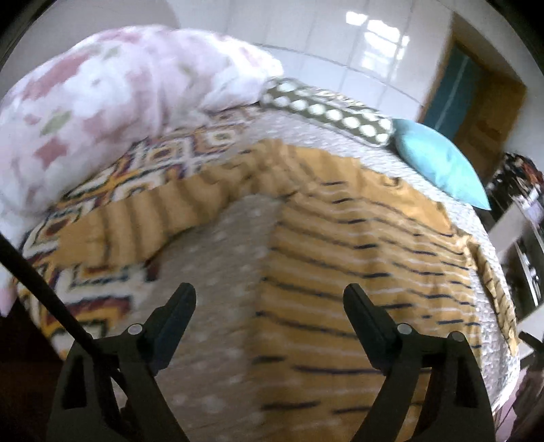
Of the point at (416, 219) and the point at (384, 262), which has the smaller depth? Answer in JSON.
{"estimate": "point at (384, 262)"}

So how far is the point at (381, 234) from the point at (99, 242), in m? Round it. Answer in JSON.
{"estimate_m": 0.39}

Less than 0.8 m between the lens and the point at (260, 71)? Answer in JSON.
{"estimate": true}

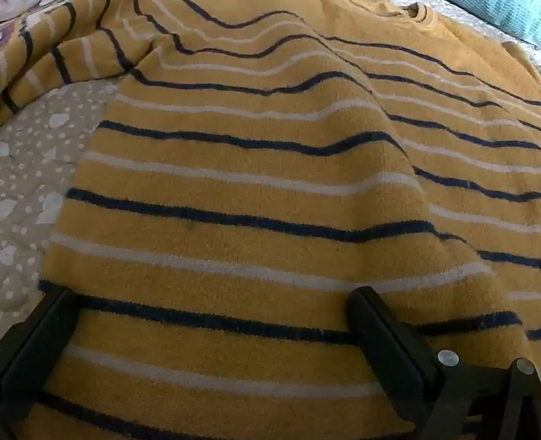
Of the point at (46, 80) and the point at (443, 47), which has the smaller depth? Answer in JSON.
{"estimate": "point at (46, 80)"}

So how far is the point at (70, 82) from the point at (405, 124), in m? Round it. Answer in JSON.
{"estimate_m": 0.21}

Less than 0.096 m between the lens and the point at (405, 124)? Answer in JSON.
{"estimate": false}

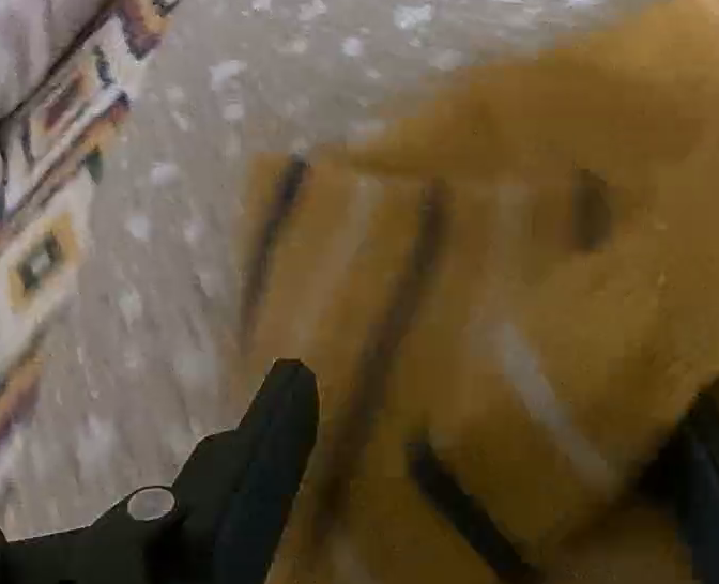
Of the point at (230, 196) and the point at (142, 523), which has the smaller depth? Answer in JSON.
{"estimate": "point at (142, 523)"}

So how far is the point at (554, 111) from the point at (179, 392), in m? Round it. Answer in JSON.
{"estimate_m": 0.14}

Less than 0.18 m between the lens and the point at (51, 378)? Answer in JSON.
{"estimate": false}

